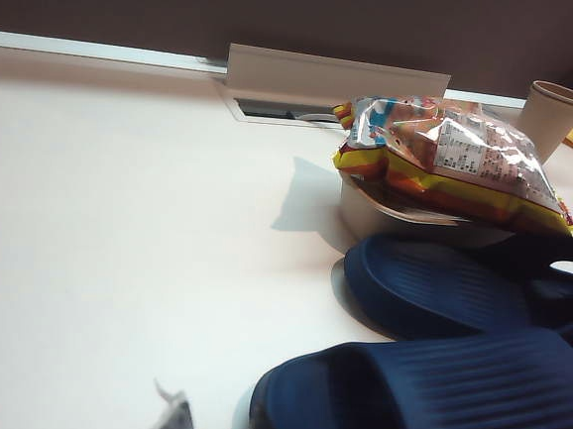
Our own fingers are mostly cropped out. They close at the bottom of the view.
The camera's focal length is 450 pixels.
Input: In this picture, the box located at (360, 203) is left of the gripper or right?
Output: right
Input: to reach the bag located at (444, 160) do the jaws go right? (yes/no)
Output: yes
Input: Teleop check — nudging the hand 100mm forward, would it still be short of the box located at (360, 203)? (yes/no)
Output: yes
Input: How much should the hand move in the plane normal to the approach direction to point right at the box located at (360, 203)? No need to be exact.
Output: 8cm right / 7cm down
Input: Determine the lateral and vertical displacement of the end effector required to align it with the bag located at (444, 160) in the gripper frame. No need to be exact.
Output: 14cm right / 3cm down
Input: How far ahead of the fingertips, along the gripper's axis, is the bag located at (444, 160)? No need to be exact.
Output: approximately 25cm
